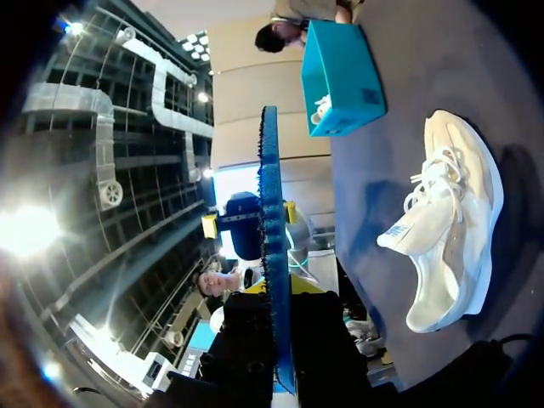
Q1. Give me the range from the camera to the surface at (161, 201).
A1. The surface at (161, 201) sits about 5216 millimetres away.

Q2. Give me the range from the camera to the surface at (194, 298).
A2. The surface at (194, 298) sits about 6276 millimetres away.

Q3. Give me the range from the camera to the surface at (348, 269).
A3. The surface at (348, 269) sits about 784 millimetres away.

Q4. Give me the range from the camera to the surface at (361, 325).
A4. The surface at (361, 325) sits about 1776 millimetres away.

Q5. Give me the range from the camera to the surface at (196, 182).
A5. The surface at (196, 182) sits about 6707 millimetres away.

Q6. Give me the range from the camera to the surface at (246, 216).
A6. The surface at (246, 216) sits about 283 millimetres away.

